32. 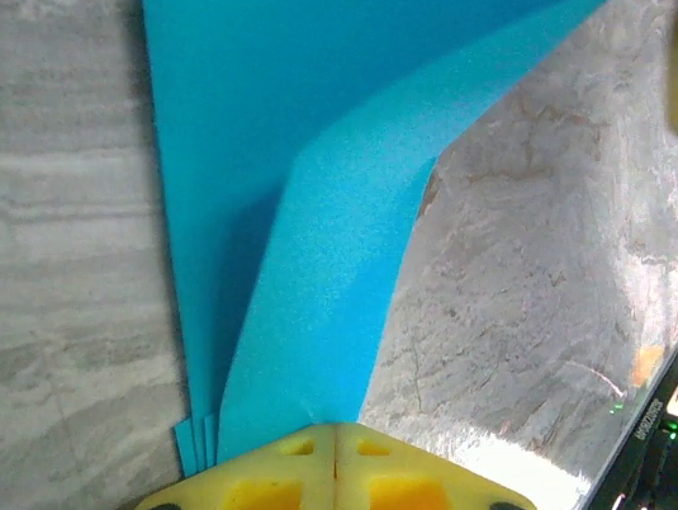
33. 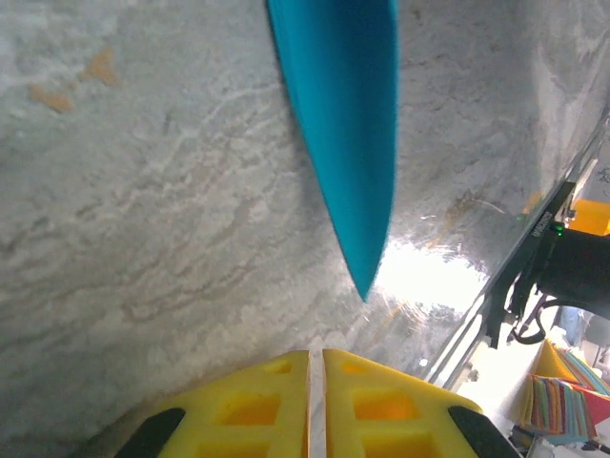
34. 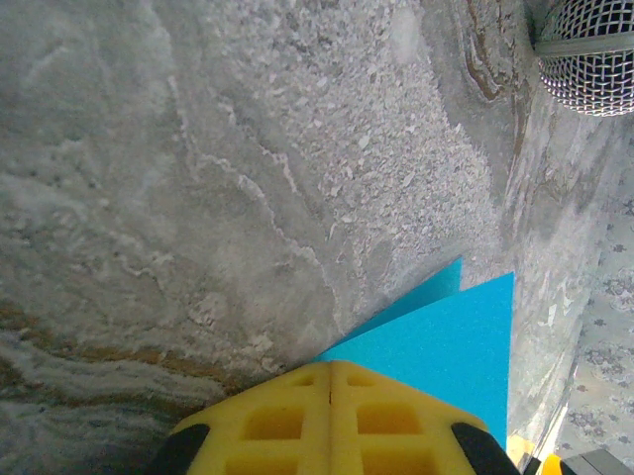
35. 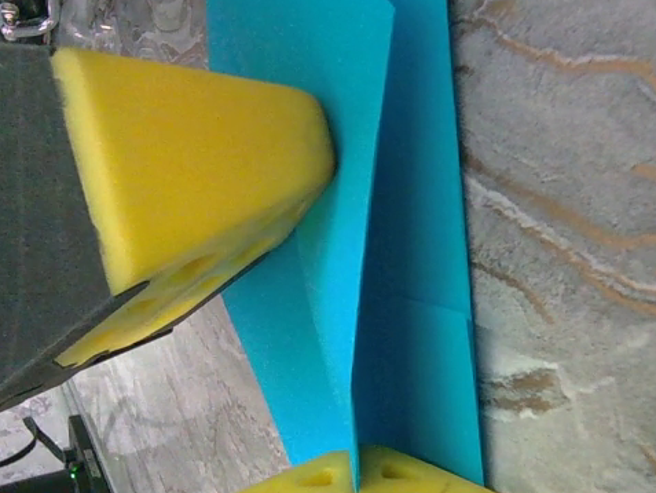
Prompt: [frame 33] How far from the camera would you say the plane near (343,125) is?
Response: 8.5 cm

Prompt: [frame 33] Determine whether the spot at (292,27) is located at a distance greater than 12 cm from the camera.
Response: no

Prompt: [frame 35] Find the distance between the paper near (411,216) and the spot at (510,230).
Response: 1.7 cm

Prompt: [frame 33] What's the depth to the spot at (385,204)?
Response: 10.0 cm

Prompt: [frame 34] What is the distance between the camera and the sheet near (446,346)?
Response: 12.6 cm

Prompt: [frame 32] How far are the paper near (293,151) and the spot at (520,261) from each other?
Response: 9.4 cm

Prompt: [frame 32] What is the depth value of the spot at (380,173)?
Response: 8.6 cm

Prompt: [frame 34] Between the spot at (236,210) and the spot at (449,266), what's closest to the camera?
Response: the spot at (236,210)

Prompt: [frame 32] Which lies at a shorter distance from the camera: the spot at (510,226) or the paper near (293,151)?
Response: the paper near (293,151)

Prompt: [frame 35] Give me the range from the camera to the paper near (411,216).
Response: 8.5 cm

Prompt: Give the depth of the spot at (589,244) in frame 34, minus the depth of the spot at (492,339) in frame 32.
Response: 25.3 cm

